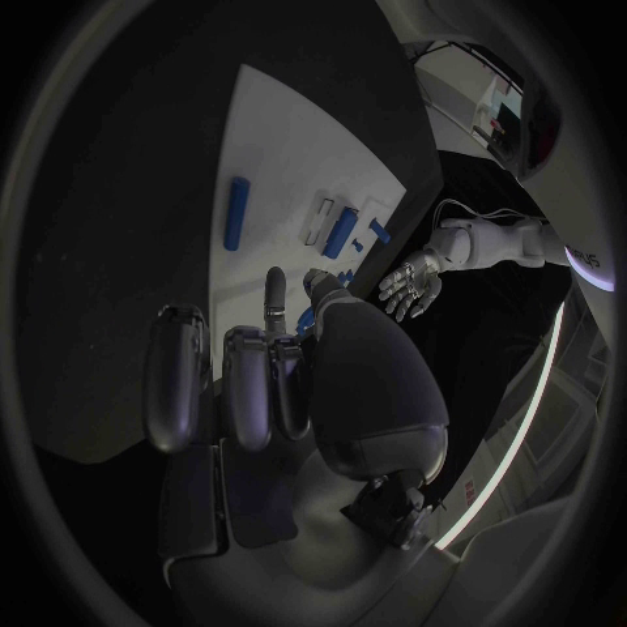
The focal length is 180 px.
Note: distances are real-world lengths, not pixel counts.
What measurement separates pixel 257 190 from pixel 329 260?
7.42 inches

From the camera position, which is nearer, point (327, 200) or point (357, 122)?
point (357, 122)

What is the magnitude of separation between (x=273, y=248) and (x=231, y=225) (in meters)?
0.07

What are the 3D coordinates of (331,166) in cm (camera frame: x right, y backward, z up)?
(2.4, -16.2, 12.4)

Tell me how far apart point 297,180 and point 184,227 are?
4.16 inches

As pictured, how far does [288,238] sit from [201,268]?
0.10m

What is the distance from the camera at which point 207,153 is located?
8.9 centimetres

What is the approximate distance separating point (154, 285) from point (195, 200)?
74 millimetres

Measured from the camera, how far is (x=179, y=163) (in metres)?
0.08

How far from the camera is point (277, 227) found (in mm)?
178

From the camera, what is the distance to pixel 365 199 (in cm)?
24.4

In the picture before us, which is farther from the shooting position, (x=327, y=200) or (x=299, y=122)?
(x=327, y=200)

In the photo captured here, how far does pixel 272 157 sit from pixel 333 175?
82mm

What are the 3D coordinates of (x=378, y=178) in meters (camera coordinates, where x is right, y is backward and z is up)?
(0.106, -0.228, 0.166)

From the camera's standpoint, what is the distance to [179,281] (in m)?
0.14

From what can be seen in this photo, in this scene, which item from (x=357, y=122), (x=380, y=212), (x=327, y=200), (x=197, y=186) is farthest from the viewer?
(x=380, y=212)

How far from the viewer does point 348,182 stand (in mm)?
194

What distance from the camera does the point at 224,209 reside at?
0.12 metres

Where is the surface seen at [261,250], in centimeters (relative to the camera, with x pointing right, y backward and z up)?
(-5.1, -18.6, 5.6)

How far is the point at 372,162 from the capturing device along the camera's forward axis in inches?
7.72

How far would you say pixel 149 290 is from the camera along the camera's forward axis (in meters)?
0.12

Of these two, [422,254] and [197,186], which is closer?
[197,186]

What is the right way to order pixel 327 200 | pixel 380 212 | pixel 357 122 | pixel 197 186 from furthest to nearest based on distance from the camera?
pixel 380 212 > pixel 327 200 > pixel 357 122 > pixel 197 186
